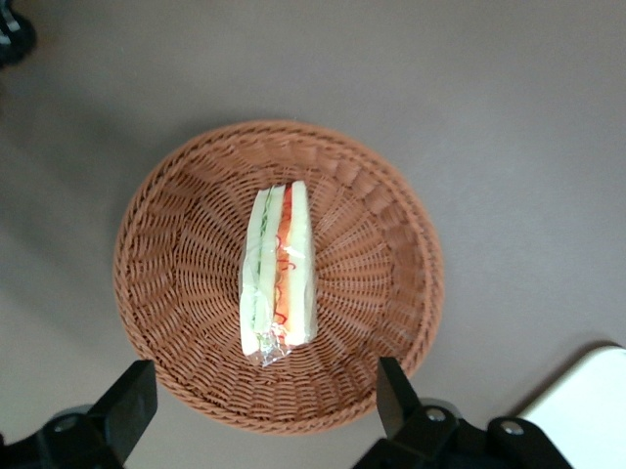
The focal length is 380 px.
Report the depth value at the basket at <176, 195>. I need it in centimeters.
about 34.4 cm
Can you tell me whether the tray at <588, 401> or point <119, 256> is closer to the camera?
point <119, 256>
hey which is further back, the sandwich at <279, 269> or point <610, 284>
point <610, 284>
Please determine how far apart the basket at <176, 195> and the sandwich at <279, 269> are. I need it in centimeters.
about 12.6 cm
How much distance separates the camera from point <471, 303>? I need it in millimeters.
about 388 mm
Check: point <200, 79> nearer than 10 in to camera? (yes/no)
no
